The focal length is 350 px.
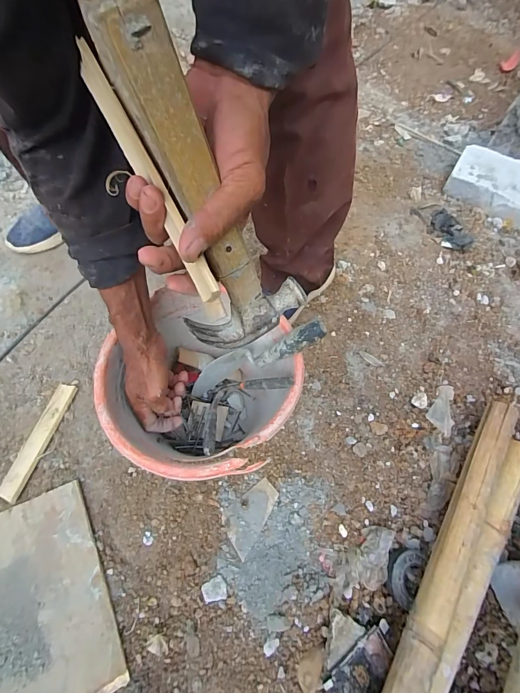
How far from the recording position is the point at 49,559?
1.719 ft

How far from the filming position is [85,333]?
70.7cm

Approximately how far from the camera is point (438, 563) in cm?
48.1

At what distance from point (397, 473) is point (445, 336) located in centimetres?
32.9

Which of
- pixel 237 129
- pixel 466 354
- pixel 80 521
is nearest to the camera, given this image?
pixel 237 129

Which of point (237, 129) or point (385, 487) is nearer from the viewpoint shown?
point (237, 129)

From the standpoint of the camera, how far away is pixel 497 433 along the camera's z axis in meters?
0.571

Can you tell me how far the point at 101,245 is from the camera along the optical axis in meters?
0.376

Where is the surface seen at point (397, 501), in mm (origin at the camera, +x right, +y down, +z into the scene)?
(237, 267, 594)

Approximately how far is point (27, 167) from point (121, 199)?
83mm

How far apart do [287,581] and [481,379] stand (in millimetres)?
536

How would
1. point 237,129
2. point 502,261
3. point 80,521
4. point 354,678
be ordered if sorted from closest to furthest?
point 237,129, point 354,678, point 80,521, point 502,261

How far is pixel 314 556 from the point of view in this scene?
560mm

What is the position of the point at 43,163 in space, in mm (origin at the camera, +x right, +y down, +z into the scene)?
(-199, -168, 317)

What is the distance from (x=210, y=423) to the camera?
507 mm

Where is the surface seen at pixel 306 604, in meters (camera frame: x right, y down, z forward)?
(0.070, 0.387, 0.517)

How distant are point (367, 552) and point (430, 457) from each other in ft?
0.666

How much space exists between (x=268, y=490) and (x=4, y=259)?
30.15 inches

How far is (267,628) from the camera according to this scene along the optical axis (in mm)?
507

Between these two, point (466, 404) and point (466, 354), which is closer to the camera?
point (466, 404)

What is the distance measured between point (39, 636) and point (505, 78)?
2.111 m

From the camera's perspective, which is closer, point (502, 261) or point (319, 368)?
point (319, 368)

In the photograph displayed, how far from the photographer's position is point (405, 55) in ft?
4.636
